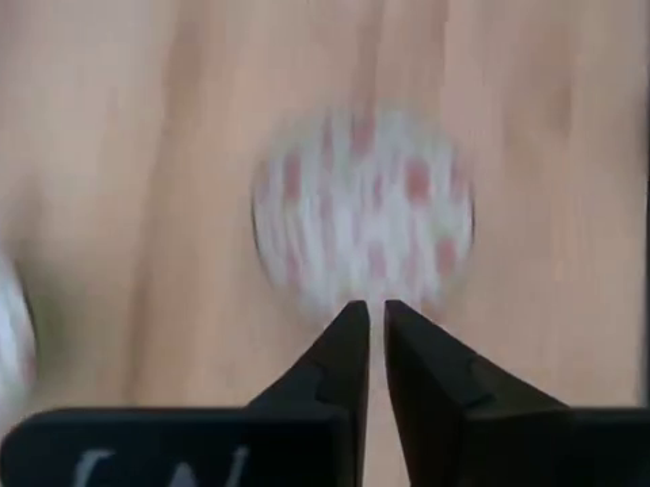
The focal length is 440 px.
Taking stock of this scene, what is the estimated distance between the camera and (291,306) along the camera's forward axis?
0.286 metres

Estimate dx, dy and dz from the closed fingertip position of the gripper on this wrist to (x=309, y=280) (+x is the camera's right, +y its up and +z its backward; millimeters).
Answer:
(-22, 0, -137)

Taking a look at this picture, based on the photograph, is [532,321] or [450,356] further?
[532,321]

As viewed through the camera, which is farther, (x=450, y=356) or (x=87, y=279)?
(x=87, y=279)

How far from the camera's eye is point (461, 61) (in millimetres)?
303

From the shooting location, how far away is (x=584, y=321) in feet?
0.938

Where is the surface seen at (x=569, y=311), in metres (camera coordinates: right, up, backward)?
(0.163, -0.046, -0.286)

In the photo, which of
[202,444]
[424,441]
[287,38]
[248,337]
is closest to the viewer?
[202,444]

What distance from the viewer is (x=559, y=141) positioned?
298 millimetres

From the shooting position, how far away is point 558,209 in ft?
0.962

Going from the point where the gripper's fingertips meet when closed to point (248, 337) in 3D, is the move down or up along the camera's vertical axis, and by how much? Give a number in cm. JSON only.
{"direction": "down", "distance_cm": 4.0}

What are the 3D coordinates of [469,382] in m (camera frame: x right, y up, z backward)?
(0.021, -0.021, -0.064)

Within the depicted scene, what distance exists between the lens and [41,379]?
27.9cm

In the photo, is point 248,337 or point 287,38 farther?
point 287,38

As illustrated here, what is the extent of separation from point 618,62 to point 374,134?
0.195m

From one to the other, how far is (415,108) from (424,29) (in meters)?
0.059

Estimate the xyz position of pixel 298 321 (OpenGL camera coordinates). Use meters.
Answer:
(-0.017, -0.051, -0.285)

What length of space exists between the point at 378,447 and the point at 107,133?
0.891 ft

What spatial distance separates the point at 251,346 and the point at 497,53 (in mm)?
262

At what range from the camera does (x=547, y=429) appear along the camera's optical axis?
0.037 metres

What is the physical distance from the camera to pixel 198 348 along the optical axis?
28.2cm

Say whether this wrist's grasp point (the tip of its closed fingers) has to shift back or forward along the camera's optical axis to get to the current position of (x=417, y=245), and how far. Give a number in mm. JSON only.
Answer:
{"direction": "forward", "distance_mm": 139}

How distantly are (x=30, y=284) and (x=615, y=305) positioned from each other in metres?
0.385

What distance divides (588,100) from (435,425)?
0.316 m

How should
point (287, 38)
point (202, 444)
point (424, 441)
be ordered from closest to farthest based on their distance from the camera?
point (202, 444) < point (424, 441) < point (287, 38)

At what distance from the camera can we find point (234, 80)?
30.0cm

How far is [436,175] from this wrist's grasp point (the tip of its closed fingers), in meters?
0.162
